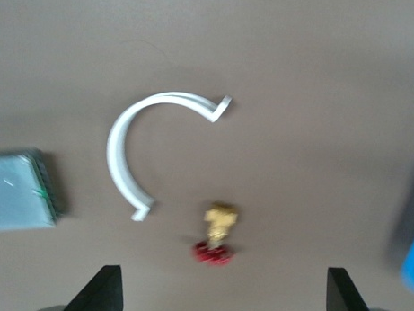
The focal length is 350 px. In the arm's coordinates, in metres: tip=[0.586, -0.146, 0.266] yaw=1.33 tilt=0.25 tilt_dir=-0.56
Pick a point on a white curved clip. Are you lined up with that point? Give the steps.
White curved clip: at (117, 150)
Spot straight below the gripper: (255, 133)
Gap right in the image: about -0.171 m
Gap up in the image: about -0.018 m
Image right, in the arm's axes = (cos(yaw), sin(yaw)) = (cos(1.33), sin(1.33)) = (0.238, 0.971)
Image up, in the arm's axes = (-sin(yaw), cos(yaw)) = (-0.971, 0.238)
Move = gap right * image right + gap up * image up = -0.171 * (0.238, 0.971) + (-0.018) * (-0.971, 0.238) = (-0.023, -0.170) m
Goal = tip + move = (0.586, -0.146) + (-0.023, -0.170) = (0.563, -0.316) m
Distance to move = sqrt((-0.023)^2 + (-0.170)^2) = 0.172 m
Lined up (within 0.02 m)? 0.172 >= 0.02, so no
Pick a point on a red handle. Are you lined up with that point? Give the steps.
Red handle: at (214, 253)
Spot straight below the gripper: (255, 133)
Gap right in the image: about -0.053 m
Gap up in the image: about -0.154 m
Image right, in the arm's axes = (cos(yaw), sin(yaw)) = (cos(1.33), sin(1.33)) = (0.238, 0.971)
Image up, in the arm's axes = (-sin(yaw), cos(yaw)) = (-0.971, 0.238)
Move = gap right * image right + gap up * image up = -0.053 * (0.238, 0.971) + (-0.154) * (-0.971, 0.238) = (0.137, -0.088) m
Goal = tip + move = (0.586, -0.146) + (0.137, -0.088) = (0.723, -0.234) m
Distance to move = sqrt(0.137^2 + (-0.088)^2) = 0.163 m
Lined up (within 0.02 m)? 0.163 >= 0.02, so no
